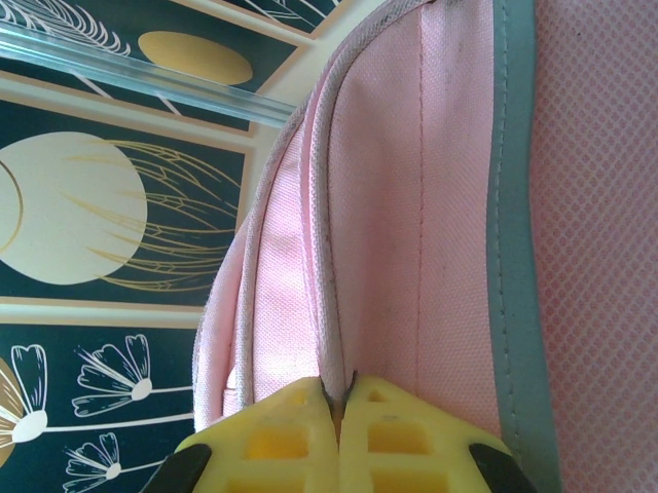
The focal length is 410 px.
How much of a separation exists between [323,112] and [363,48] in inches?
0.89

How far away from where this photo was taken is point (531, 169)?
3.49 inches

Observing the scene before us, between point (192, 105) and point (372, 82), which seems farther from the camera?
point (192, 105)

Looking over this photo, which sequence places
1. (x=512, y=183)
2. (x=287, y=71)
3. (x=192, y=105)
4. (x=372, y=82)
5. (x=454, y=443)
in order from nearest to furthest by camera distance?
(x=454, y=443) < (x=512, y=183) < (x=372, y=82) < (x=287, y=71) < (x=192, y=105)

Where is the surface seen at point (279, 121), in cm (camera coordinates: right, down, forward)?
(-9.8, -25.6, 80.3)

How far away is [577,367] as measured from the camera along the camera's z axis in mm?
81

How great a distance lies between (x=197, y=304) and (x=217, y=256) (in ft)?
0.32

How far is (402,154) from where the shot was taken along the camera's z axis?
0.10 m

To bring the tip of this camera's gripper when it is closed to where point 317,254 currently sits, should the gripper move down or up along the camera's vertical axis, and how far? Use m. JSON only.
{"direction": "up", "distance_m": 0.034}

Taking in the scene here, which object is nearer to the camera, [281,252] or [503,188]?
[503,188]

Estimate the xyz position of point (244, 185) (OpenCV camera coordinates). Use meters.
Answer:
(-0.166, -0.129, 0.798)

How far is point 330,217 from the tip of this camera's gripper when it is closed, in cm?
4.2

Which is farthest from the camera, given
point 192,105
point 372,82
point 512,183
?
point 192,105

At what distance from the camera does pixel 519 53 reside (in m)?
0.09

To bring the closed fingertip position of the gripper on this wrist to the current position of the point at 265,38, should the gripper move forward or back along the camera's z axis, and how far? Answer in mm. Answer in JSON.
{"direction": "forward", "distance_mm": 467}

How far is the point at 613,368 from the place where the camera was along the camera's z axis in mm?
80

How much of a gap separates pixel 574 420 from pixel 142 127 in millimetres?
783

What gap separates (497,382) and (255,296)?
65mm

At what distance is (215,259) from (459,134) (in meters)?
0.73

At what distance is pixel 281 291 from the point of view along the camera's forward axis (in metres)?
0.11

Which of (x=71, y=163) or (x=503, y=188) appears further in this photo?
(x=71, y=163)

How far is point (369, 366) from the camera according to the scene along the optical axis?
94 mm

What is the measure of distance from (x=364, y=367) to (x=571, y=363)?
4.3cm

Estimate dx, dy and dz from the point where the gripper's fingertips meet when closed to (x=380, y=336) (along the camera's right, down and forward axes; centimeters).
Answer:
(1.0, -1.4, 0.2)

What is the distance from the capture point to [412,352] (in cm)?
9.4

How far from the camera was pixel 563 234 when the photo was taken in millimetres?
87

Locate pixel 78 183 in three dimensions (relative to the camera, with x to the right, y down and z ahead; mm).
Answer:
(-421, -114, 678)
